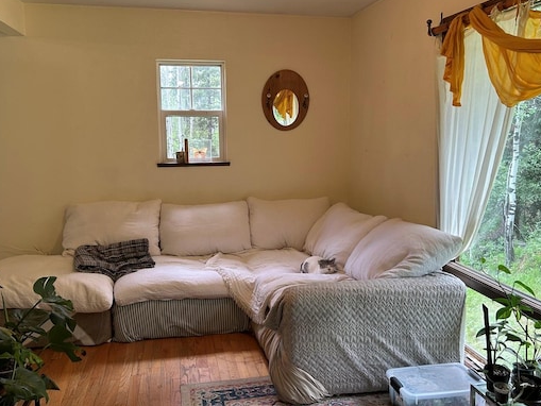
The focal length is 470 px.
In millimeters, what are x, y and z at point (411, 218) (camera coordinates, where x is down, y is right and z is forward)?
(105, 977, 3284)

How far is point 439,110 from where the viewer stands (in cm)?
284

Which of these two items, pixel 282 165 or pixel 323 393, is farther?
pixel 282 165

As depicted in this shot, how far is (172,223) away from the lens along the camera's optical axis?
3.87 m

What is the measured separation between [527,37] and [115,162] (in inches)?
123

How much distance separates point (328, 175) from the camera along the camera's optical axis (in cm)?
444

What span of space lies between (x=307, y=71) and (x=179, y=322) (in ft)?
8.02

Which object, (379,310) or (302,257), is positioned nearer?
(379,310)

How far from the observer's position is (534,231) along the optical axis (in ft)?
7.78

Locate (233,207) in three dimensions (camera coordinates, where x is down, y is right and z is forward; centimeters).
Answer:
(4, -32, 405)

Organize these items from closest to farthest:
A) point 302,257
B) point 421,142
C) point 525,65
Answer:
point 525,65 < point 421,142 < point 302,257

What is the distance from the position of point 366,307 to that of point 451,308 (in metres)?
0.48

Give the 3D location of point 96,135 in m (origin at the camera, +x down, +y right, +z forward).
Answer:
(-0.57, -1.47, 3.95)

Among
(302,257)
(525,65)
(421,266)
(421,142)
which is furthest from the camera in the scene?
(302,257)

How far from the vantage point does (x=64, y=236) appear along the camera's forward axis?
3.78 m

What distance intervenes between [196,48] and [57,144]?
141 cm

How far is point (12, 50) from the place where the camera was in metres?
3.72

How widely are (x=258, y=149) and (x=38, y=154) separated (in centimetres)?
185

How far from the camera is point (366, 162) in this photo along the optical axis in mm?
4066

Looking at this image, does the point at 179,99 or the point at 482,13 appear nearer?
the point at 482,13

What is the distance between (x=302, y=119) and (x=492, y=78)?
7.11ft

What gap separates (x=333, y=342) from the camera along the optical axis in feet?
7.96

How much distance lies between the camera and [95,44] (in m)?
3.85
